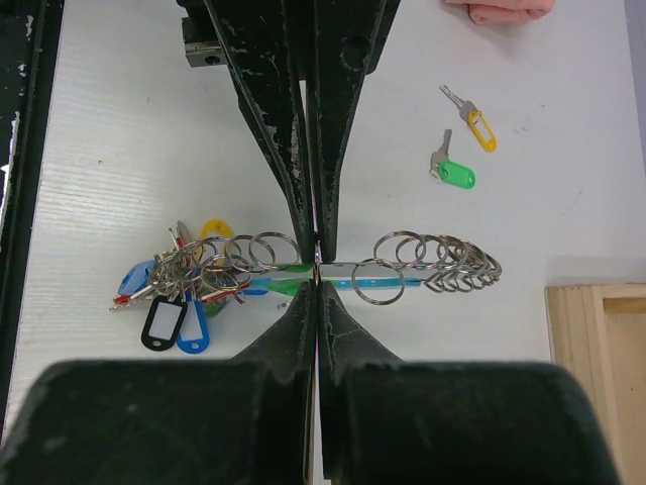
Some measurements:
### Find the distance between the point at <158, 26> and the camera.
About 0.297 meters

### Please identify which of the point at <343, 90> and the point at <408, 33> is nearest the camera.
The point at <343, 90>

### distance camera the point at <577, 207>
About 0.473 meters

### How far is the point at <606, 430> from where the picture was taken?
About 0.364 meters

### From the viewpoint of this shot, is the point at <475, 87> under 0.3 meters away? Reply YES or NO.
NO

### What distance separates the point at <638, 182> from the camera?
About 0.535 meters

